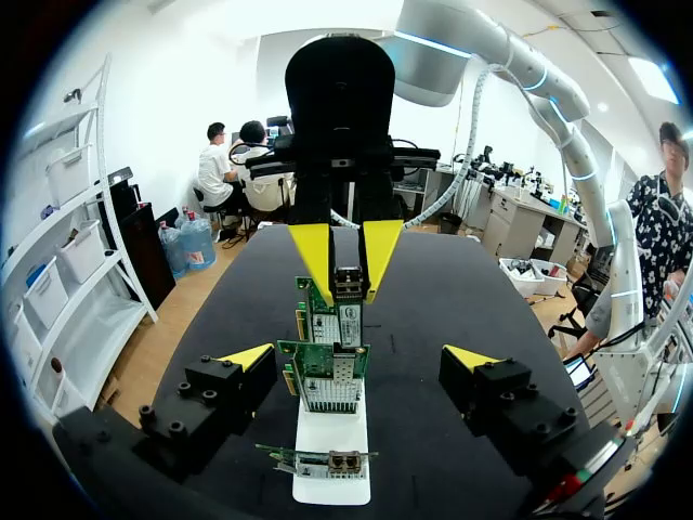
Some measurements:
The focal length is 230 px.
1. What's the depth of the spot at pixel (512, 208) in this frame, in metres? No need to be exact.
1.52
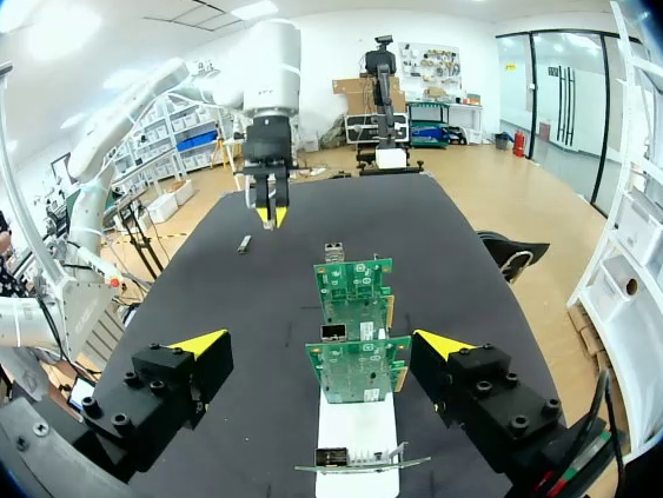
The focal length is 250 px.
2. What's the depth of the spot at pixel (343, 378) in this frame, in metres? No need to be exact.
0.17
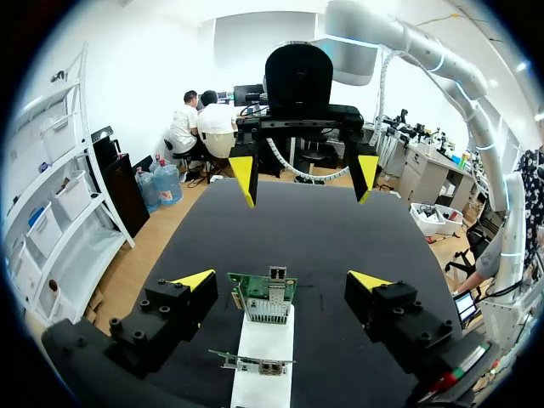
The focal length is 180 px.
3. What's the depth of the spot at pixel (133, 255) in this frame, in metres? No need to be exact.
1.11
